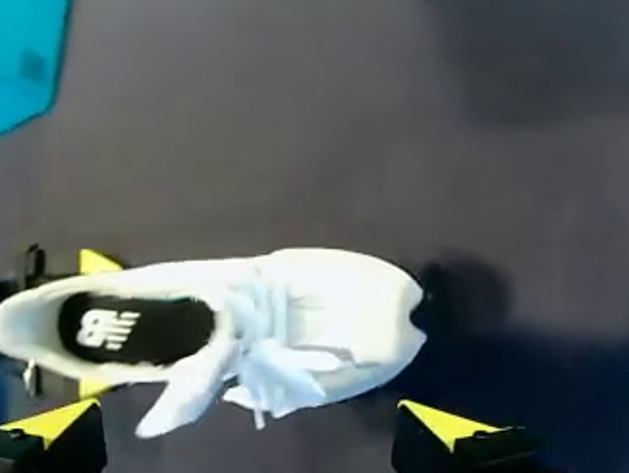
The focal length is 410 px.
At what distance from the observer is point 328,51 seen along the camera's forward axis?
32.0cm

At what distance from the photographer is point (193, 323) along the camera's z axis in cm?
27.3

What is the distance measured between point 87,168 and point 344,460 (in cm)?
35.4

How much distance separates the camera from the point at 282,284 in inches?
9.00

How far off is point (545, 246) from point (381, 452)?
191 millimetres

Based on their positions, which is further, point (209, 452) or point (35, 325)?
point (209, 452)

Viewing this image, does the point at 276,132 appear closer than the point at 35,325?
No

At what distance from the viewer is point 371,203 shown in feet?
0.97

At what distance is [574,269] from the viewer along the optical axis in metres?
0.26

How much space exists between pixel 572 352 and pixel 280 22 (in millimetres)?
363

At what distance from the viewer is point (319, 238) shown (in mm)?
299

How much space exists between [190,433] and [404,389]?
176mm

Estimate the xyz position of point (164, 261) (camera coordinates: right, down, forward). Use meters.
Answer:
(-0.124, 0.020, 0.321)

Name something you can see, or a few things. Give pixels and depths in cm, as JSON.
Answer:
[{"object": "shoe", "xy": [255, 327], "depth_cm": 21.0}, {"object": "dark insole", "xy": [110, 331], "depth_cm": 27.9}]

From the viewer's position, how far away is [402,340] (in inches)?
8.77

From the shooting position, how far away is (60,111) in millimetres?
379

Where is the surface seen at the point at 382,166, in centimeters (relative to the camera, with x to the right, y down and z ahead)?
(5.2, -5.1, 29.7)

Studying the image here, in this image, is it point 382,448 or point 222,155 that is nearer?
point 382,448
